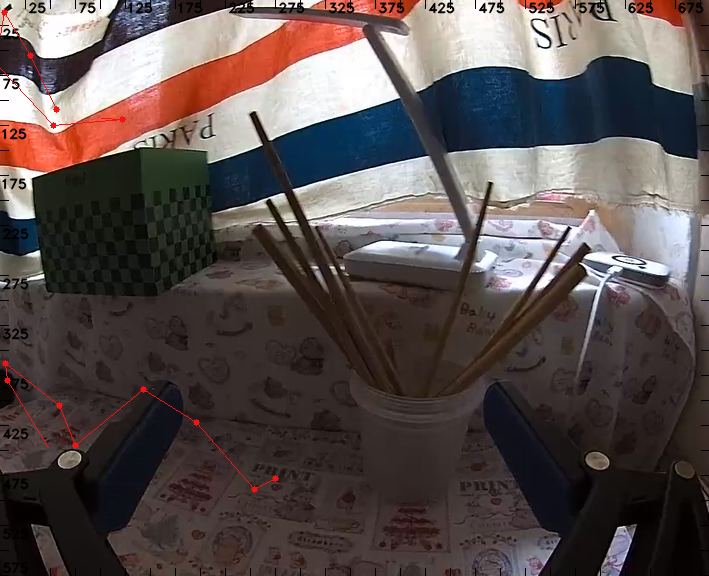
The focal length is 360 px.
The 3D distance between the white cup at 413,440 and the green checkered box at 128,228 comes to 28.4cm.
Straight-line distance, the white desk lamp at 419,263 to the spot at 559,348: 15.2cm.
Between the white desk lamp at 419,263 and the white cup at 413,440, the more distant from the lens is the white desk lamp.
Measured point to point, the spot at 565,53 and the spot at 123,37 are 45.9cm apart.
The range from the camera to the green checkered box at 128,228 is 26.7cm.
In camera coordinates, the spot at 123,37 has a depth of 26.9cm.
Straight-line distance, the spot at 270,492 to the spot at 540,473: 24.3cm.
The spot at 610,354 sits 27.5cm from the camera.
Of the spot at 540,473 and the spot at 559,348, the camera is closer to the spot at 540,473.
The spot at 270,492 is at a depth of 25.1cm.
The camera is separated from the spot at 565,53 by 24.0cm.
